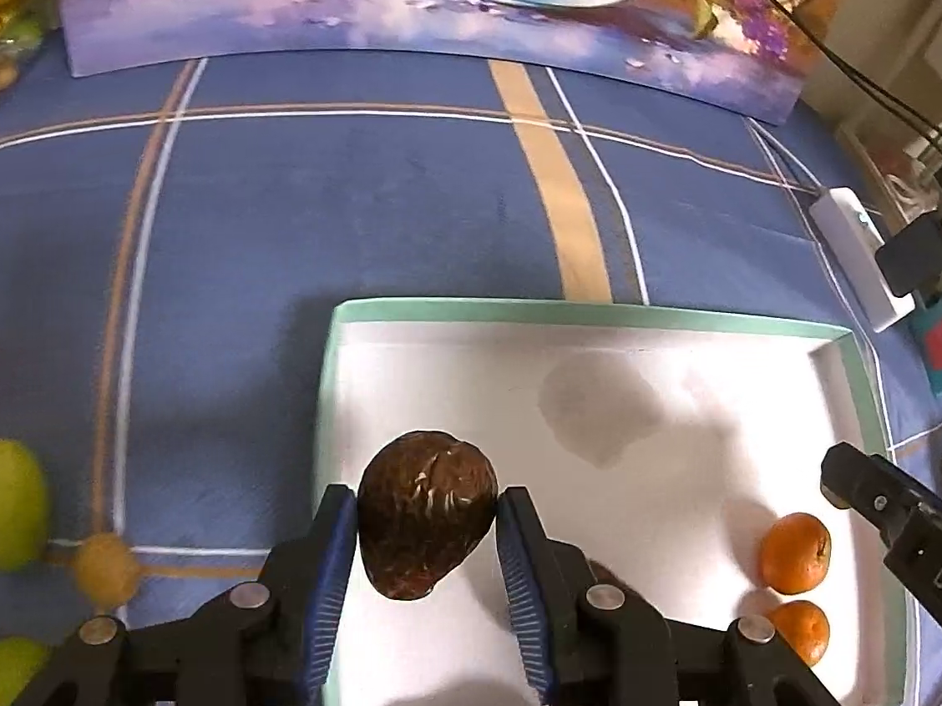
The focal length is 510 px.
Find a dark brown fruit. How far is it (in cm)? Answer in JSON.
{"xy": [427, 516], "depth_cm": 11.0}
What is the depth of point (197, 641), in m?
0.06
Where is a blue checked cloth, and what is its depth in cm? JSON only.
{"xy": [329, 194], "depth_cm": 23.1}
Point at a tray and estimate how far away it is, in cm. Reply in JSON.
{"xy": [579, 313], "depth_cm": 20.0}
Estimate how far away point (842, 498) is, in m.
0.14
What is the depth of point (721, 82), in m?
0.32
